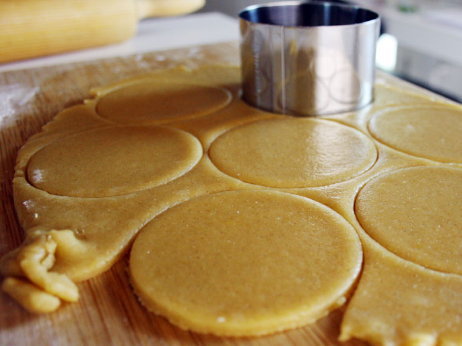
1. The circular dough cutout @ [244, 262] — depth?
Roughly 0.213 metres from the viewpoint.
